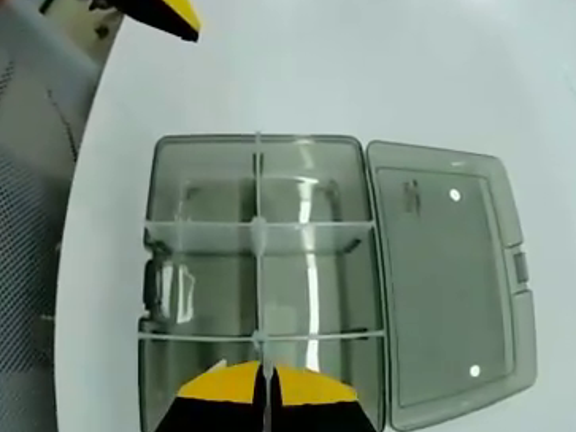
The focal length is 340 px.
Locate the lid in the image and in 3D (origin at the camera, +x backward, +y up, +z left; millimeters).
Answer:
(449, 281), at (-182, -39, -97)

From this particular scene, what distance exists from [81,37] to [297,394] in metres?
1.76

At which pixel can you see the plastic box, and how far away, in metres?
[157,192], 0.170 metres

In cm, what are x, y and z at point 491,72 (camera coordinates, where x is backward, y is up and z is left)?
(-29.3, 15.5, -22.3)

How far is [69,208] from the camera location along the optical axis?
20.3 centimetres

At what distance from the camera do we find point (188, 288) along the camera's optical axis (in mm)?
193

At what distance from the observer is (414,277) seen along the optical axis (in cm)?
17.9

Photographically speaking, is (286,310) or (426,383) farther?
(286,310)

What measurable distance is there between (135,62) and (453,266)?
29.5cm

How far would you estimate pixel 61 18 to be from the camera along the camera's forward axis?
4.219 ft

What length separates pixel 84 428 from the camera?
153mm

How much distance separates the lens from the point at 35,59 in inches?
7.35

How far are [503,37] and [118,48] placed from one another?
455 mm

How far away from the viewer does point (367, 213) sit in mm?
185

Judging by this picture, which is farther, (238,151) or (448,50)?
(448,50)

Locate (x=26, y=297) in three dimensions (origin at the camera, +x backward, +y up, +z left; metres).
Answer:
(-0.180, -0.059, 0.185)

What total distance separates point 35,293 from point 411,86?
34.7 cm

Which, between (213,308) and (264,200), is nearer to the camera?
(213,308)

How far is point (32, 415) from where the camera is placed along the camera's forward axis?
15.0 centimetres
